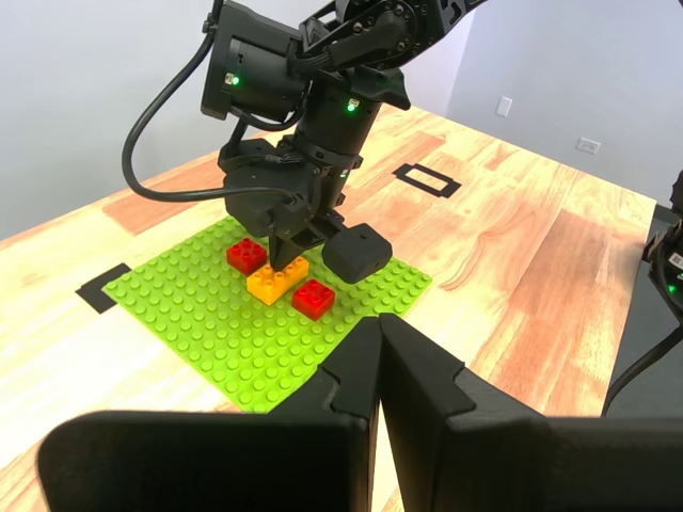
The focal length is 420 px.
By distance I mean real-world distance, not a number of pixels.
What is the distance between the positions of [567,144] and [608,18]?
653 millimetres

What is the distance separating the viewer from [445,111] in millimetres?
2768

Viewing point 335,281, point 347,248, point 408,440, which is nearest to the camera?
point 408,440

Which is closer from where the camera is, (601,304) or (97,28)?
(601,304)

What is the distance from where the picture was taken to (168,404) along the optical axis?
13.51 inches

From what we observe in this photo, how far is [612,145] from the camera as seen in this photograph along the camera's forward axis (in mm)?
2310

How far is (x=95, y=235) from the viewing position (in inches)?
19.03

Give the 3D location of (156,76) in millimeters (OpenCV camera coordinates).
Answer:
(-468, -460, 1070)

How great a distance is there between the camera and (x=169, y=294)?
1.398 ft

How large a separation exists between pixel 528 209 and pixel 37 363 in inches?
24.98

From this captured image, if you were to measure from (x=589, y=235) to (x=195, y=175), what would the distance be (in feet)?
1.88

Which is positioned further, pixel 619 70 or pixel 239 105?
pixel 619 70

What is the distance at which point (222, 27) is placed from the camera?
10.72 inches

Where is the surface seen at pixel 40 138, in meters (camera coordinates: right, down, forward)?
(-0.658, -0.258, 0.916)

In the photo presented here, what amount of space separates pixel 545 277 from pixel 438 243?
0.14 meters

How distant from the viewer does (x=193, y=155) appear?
128.4 centimetres

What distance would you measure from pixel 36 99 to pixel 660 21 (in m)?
2.51

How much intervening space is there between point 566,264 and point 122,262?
0.54 metres

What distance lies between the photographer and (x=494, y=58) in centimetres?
244.7

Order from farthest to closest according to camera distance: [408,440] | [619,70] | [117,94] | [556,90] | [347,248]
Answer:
[556,90]
[619,70]
[117,94]
[347,248]
[408,440]

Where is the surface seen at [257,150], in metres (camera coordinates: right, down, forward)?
(-0.076, -0.098, 0.395)

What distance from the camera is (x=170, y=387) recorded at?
1.164 feet
